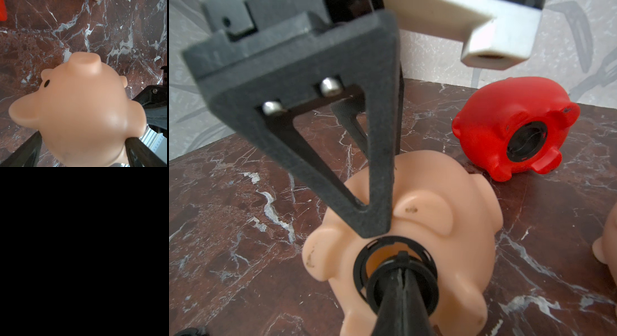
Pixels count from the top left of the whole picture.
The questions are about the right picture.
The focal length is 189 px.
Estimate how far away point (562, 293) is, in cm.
14.6
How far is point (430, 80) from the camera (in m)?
0.58
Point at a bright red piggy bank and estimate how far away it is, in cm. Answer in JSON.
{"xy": [512, 125], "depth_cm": 17.6}
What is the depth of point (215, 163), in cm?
35.0
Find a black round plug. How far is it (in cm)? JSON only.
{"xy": [376, 285], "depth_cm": 8.9}
